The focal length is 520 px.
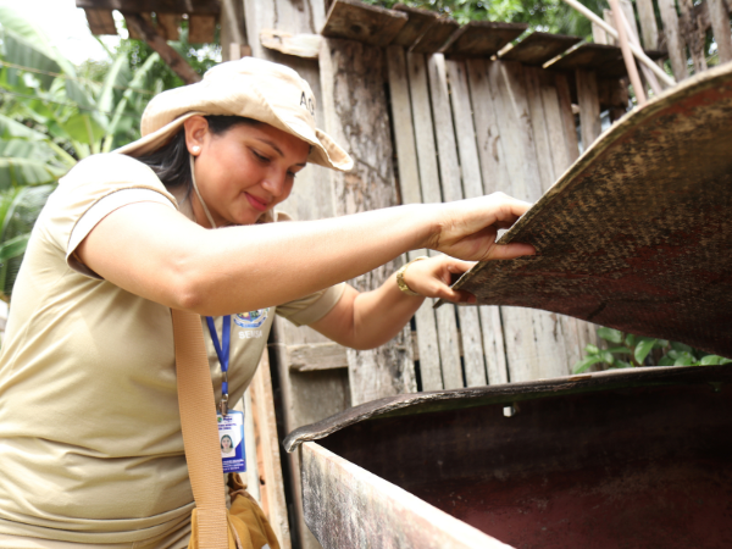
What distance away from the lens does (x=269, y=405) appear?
9.09ft

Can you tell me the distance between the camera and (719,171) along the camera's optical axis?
0.74 m

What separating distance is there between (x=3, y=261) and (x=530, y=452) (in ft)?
27.9

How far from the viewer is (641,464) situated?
1749 mm

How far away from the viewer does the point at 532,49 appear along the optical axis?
3.08 meters

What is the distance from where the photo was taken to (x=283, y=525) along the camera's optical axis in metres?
2.72

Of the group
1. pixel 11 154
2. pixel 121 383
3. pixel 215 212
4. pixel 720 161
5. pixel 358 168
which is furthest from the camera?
pixel 11 154

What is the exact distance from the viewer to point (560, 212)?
0.89 metres

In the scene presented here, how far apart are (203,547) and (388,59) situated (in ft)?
8.31

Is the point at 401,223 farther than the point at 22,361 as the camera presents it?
No

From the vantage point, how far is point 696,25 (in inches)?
115

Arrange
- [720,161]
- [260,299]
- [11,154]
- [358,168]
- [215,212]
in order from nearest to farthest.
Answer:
[720,161], [260,299], [215,212], [358,168], [11,154]

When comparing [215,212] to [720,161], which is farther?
[215,212]

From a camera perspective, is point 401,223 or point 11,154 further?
point 11,154

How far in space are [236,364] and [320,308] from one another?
40cm

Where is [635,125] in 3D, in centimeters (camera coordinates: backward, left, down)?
(-63, -33, -18)

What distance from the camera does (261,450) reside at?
3.04 m

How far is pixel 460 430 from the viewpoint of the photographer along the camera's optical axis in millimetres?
1547

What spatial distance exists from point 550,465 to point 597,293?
0.68 metres

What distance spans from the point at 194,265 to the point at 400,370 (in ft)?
6.22

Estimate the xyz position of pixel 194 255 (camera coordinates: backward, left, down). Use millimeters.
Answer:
(-925, 306, -34)

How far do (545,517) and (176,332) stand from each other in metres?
1.24

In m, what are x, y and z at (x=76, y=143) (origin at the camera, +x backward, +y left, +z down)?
(-8.36, 4.67, -2.11)
